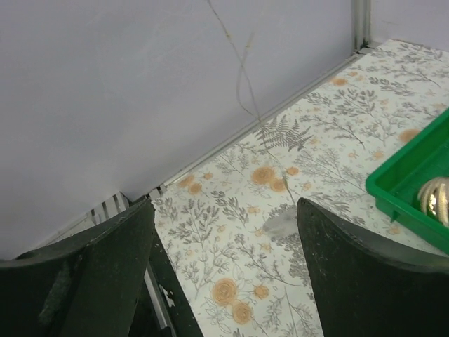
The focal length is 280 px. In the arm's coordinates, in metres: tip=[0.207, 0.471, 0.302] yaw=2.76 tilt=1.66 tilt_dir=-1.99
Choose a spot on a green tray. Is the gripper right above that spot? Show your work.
Green tray: at (395, 184)
Spot straight below the gripper: below the picture
Offset right in the picture ≈ 0.176 m
Offset up in the picture ≈ 0.183 m
Picture right, in the arm's axes = (cos(yaw), sin(yaw)) = (cos(2.76), sin(2.76)) = (-0.928, 0.372)
Picture up, in the arm's axes = (-sin(yaw), cos(yaw)) = (-0.372, -0.928)
Move = offset right × picture right + offset up × picture up = 0.176 × (-0.928, 0.372) + 0.183 × (-0.372, -0.928) = (-0.231, -0.104) m
Target = tip + move = (0.207, 0.471) + (-0.231, -0.104) = (-0.024, 0.367) m
Distance to move = √((-0.231)² + (-0.104)²) = 0.253 m
Lined up (within 0.02 m)? 0.253 ≥ 0.02, so no
